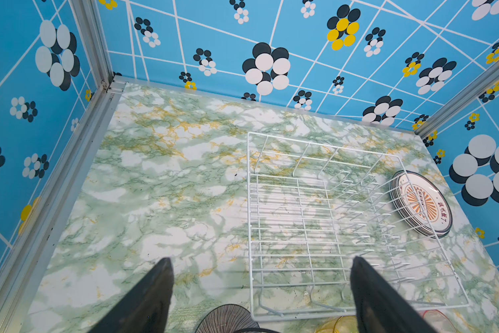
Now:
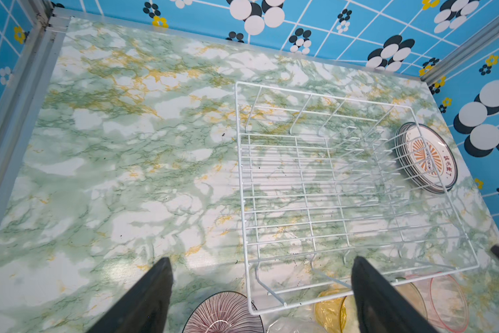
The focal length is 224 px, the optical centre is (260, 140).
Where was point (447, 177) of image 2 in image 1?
[442, 223]
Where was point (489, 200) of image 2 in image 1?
[491, 250]
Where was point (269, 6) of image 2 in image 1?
[276, 74]
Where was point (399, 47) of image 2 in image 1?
[389, 105]
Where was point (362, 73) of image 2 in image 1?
[358, 126]
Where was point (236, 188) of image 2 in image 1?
[244, 220]
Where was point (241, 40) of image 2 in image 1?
[254, 99]
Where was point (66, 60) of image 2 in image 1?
[119, 113]
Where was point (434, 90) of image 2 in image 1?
[428, 143]
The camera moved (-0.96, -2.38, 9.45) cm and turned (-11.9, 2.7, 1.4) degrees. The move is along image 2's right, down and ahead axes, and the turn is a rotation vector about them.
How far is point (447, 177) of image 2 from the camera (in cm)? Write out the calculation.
In image 1: (442, 223)
Lens distortion: small, but non-square pixels can throw off triangulation
Depth ~ 60.6 cm
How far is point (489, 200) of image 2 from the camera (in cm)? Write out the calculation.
In image 1: (491, 250)
Lens distortion: small, but non-square pixels can throw off triangulation
Depth ~ 70.4 cm
